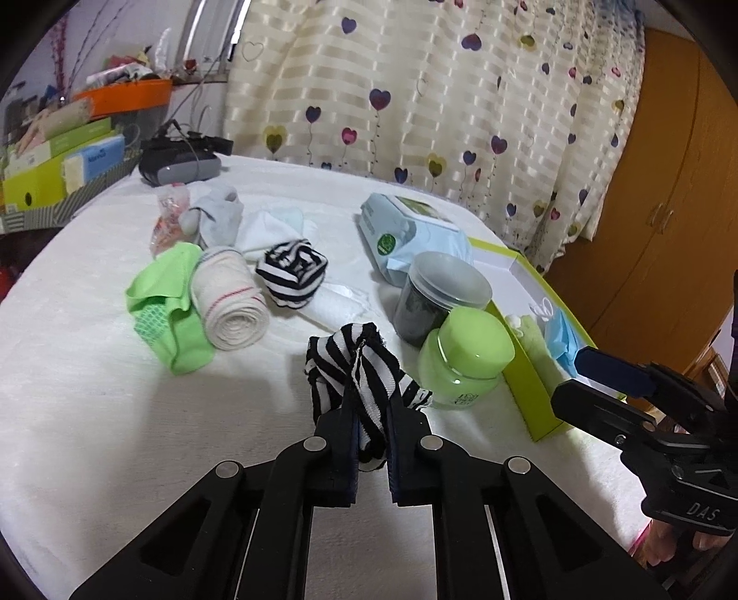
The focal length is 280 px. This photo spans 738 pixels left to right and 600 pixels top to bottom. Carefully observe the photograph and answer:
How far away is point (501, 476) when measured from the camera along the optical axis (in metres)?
0.065

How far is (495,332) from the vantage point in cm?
17.2

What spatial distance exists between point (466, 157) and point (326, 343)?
801 millimetres

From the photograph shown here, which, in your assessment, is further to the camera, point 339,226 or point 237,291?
point 339,226

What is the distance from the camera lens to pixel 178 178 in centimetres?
33.1

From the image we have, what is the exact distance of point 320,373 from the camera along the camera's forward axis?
5.02 inches

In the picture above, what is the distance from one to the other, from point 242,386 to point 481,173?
3.097ft

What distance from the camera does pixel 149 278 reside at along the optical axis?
0.161m

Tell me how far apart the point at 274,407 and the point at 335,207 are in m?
0.325

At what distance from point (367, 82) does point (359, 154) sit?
217 mm

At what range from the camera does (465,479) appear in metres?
0.062

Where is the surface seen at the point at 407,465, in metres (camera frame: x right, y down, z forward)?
(0.011, 0.043, 0.072)

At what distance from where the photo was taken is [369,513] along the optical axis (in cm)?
12.3

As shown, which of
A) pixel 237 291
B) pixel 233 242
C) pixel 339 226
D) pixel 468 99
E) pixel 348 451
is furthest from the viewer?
pixel 468 99

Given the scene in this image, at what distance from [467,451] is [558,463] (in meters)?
0.094

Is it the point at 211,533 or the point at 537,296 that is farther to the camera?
the point at 537,296

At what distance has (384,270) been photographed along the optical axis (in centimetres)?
28.0

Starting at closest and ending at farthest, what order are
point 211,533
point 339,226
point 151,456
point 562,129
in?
point 211,533
point 151,456
point 339,226
point 562,129

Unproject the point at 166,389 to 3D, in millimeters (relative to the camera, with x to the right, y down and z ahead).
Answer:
(-123, 46, 137)

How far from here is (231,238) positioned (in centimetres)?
25.2

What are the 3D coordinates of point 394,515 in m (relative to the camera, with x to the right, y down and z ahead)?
(0.014, 0.108, 0.125)

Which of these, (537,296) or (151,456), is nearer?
(151,456)

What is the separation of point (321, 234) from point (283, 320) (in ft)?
0.503
